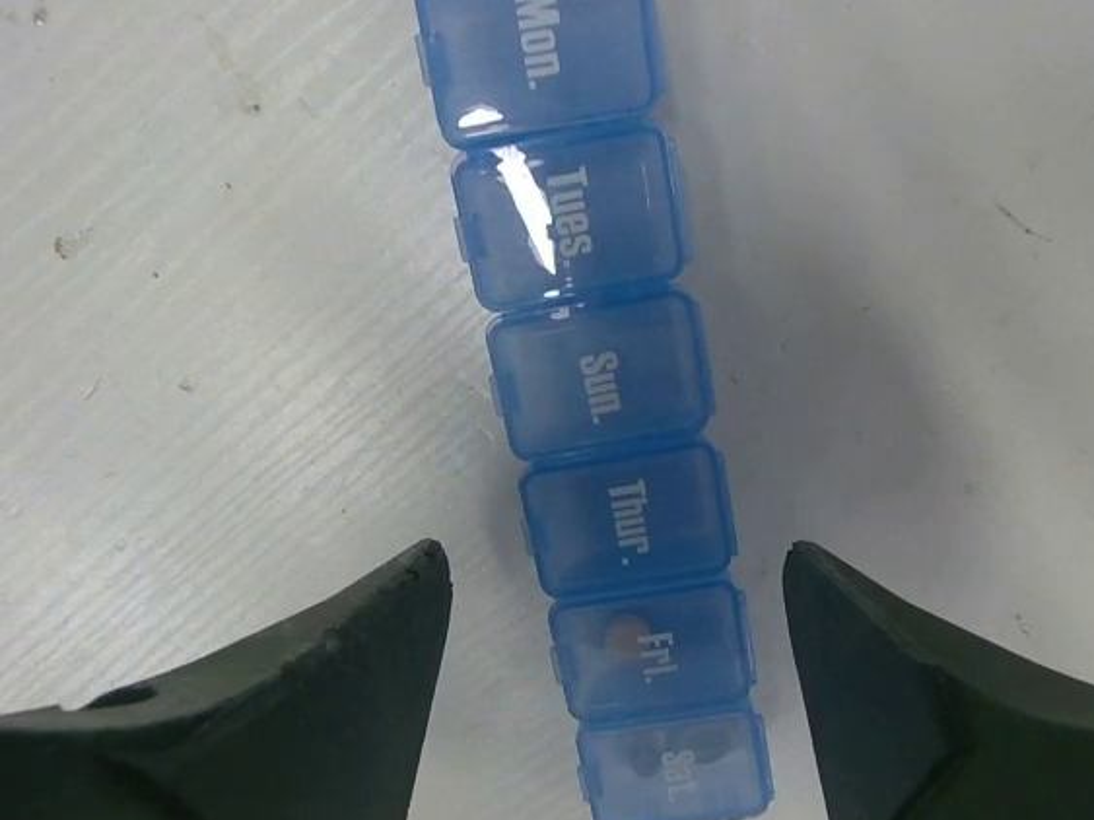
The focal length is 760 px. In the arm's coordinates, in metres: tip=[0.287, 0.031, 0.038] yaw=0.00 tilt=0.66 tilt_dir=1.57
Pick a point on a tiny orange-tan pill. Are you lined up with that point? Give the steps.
Tiny orange-tan pill: pixel (618, 634)
Where the gripper would land if lowered straight down: (617, 557)
Gap right in the picture ~ 0.000 m
Gap up in the picture ~ -0.016 m
Picture right, in the arm's axes = (cos(yaw), sin(yaw)) = (cos(0.00), sin(0.00)) = (1.000, 0.000)
Picture up, in the arm's axes = (-sin(yaw), cos(yaw)) = (0.000, 1.000)
Move = gap right * picture right + gap up * picture up = 0.000 * (1.000, 0.000) + (-0.016) * (0.000, 1.000) = (0.000, -0.016) m
New position = tip + move = (0.287, 0.031) + (0.000, -0.016) = (0.287, 0.015) m
Distance to move = sqrt(0.000**2 + (-0.016)**2) = 0.016 m
Lined up (within 0.02 m)? 0.016 < 0.02, so yes
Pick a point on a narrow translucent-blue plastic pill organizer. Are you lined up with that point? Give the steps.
Narrow translucent-blue plastic pill organizer: pixel (593, 385)
Where the gripper would land if lowered straight down: (617, 557)
Gap right in the picture ~ -0.004 m
Gap up in the picture ~ 0.034 m
Picture right, in the arm's axes = (cos(yaw), sin(yaw)) = (cos(0.00), sin(0.00)) = (1.000, 0.000)
Picture up, in the arm's axes = (-sin(yaw), cos(yaw)) = (0.000, 1.000)
Move = gap right * picture right + gap up * picture up = -0.004 * (1.000, 0.000) + 0.034 * (0.000, 1.000) = (-0.004, 0.034) m
New position = tip + move = (0.287, 0.031) + (-0.004, 0.034) = (0.283, 0.065) m
Distance to move = sqrt((-0.004)**2 + 0.034**2) = 0.034 m
Lined up (within 0.02 m)? 0.034 >= 0.02, so no
